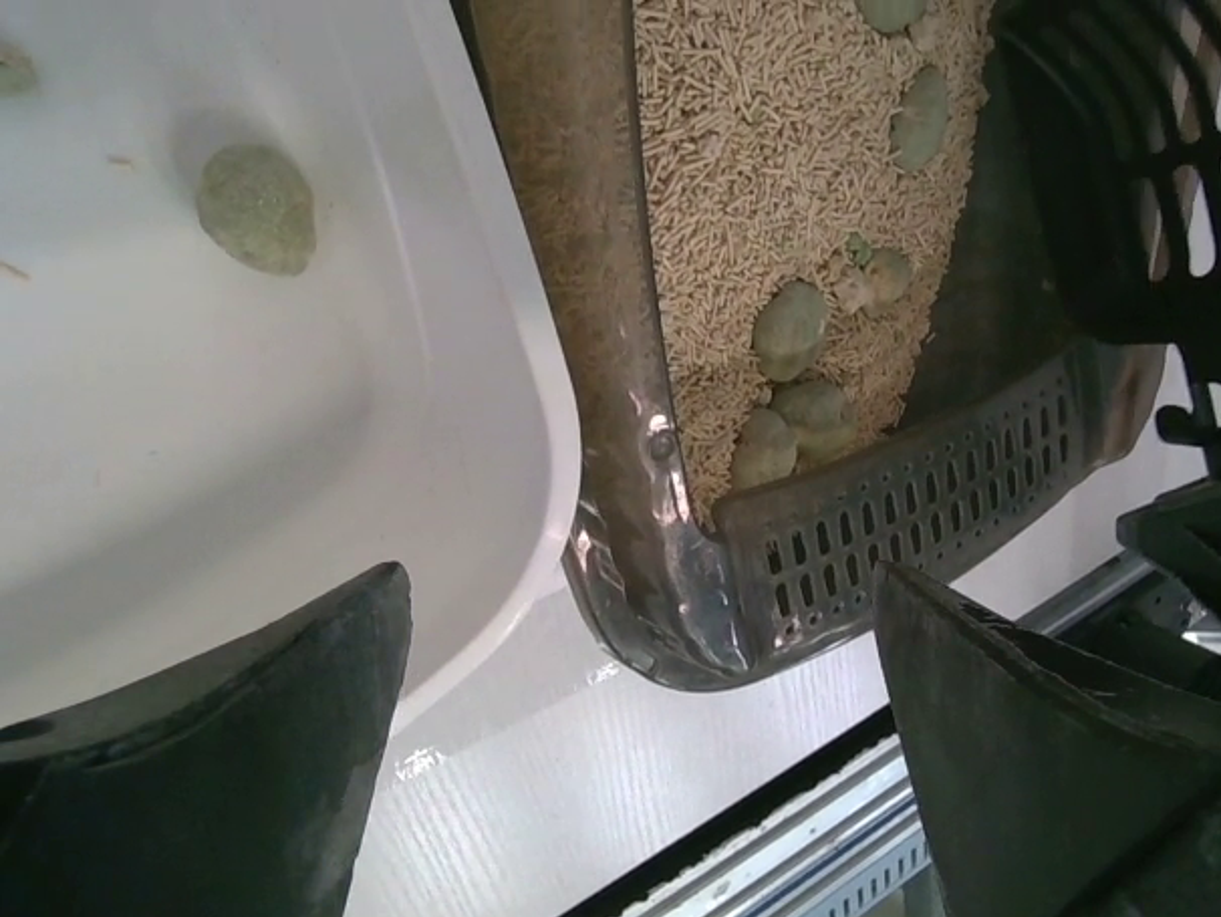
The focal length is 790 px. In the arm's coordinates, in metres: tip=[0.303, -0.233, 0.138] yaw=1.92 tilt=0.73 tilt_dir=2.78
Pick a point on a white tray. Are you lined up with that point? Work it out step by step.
White tray: at (230, 438)
Where the gripper would land if lowered straight down: (547, 511)
Gap right in the image: about -0.061 m
Gap up in the image: about 0.008 m
Image right, in the arm's axes = (cos(yaw), sin(yaw)) = (cos(1.92), sin(1.92)) = (-0.342, 0.940)
Image up, in the arm's axes = (-sin(yaw), cos(yaw)) = (-0.940, -0.342)
Move = gap right * image right + gap up * image up = -0.061 * (-0.342, 0.940) + 0.008 * (-0.940, -0.342) = (0.013, -0.060) m
Goal = tip + move = (0.303, -0.233) + (0.013, -0.060) = (0.316, -0.293) m
Distance to move = sqrt(0.013^2 + (-0.060)^2) = 0.061 m
Lined up (within 0.02 m)? 0.061 >= 0.02, so no
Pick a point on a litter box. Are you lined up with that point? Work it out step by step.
Litter box: at (1018, 408)
Where the gripper would land if lowered straight down: (547, 511)
Gap right in the image: about 0.196 m
Gap up in the image: about -0.005 m, after correcting for the viewing angle (in raw pixels, the point is above the landing spot)
Image right, in the arm's axes = (cos(yaw), sin(yaw)) = (cos(1.92), sin(1.92)) = (-0.342, 0.940)
Image up, in the arm's axes = (-sin(yaw), cos(yaw)) = (-0.940, -0.342)
Move = gap right * image right + gap up * image up = 0.196 * (-0.342, 0.940) + (-0.005) * (-0.940, -0.342) = (-0.062, 0.186) m
Goal = tip + move = (0.303, -0.233) + (-0.062, 0.186) = (0.241, -0.047) m
Distance to move = sqrt((-0.062)^2 + 0.186^2) = 0.196 m
Lined up (within 0.02 m)? 0.196 >= 0.02, so no
